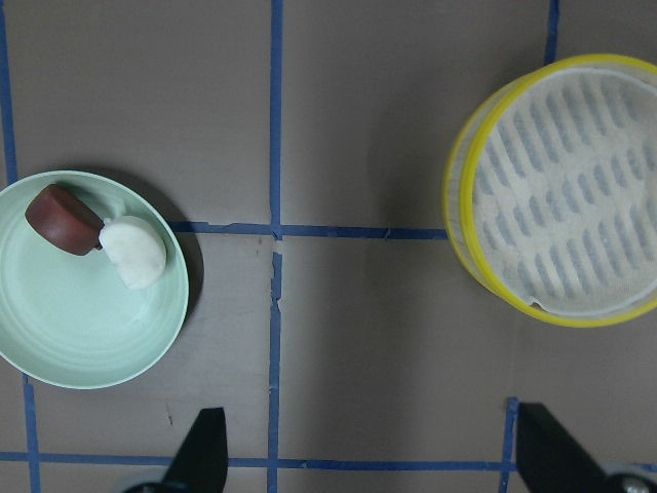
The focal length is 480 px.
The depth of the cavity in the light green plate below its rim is 2.4 centimeters.
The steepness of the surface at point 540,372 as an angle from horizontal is 0 deg.
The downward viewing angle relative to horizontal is 81 deg.
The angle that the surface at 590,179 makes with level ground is 1 deg.
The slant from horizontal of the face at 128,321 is 3 deg.
